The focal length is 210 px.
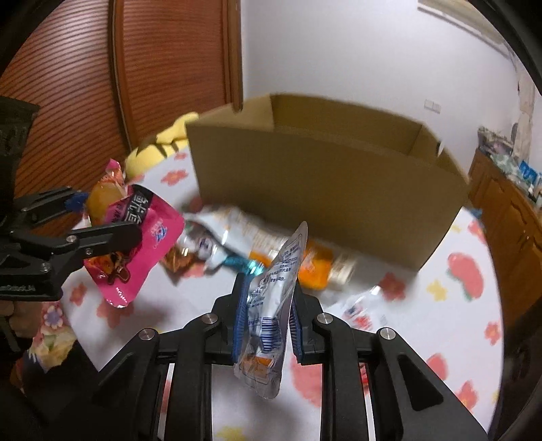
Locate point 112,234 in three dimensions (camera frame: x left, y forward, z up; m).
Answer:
(0.087, 0.095, -0.006)

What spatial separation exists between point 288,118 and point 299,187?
24.8 centimetres

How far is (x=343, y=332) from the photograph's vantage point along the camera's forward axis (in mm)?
67

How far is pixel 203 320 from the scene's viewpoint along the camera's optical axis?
7.5cm

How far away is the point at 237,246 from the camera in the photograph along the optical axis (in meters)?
0.206

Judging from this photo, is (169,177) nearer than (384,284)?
No

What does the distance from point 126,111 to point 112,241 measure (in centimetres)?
82.8

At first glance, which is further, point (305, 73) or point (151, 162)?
point (305, 73)

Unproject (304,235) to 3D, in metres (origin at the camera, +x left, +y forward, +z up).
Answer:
(-0.020, 0.107, -0.006)

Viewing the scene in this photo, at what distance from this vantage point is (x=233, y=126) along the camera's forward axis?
183 mm

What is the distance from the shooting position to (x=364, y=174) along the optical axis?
0.157 meters

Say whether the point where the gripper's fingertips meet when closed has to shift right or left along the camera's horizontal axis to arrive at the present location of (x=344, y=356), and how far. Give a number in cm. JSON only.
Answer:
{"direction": "right", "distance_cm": 2.5}

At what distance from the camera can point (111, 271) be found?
0.363 ft

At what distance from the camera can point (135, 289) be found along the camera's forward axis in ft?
0.380

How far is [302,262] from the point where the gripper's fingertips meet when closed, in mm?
70

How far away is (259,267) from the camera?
19.0 centimetres

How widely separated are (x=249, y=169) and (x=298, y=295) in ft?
0.502

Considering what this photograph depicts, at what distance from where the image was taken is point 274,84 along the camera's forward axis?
1.798 m

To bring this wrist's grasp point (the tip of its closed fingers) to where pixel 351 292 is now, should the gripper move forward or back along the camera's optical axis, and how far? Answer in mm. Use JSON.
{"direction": "forward", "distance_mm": 53}

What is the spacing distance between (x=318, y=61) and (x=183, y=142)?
5.381 ft

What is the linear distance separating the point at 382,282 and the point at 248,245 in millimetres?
145

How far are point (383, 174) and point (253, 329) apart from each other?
14.7 centimetres

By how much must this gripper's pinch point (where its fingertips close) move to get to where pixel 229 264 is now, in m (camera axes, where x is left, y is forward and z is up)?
(0.038, 0.081, -0.004)

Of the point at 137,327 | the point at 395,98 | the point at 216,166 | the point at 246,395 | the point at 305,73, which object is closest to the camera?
the point at 246,395

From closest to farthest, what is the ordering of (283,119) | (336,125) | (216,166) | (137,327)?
(137,327) → (216,166) → (336,125) → (283,119)

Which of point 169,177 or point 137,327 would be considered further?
point 169,177

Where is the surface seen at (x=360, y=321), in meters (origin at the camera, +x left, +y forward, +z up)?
(-0.084, 0.157, -0.086)
